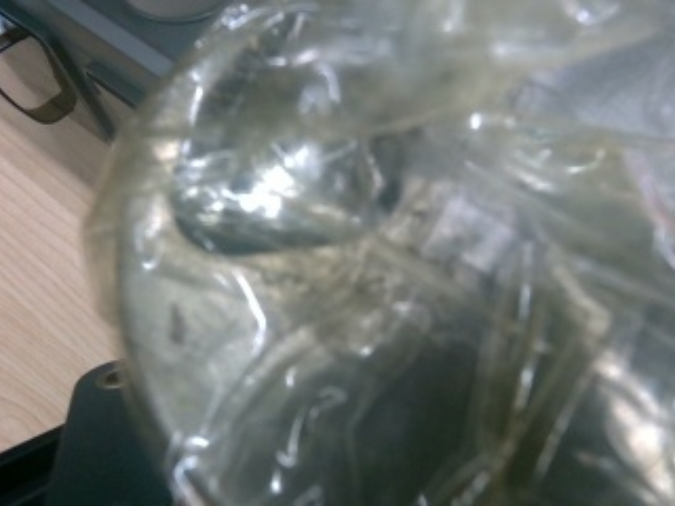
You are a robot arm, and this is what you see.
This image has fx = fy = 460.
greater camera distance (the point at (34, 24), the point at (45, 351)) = point at (45, 351)
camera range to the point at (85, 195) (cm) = 33.4
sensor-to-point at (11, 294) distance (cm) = 30.1
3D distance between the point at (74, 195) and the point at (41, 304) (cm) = 8.1
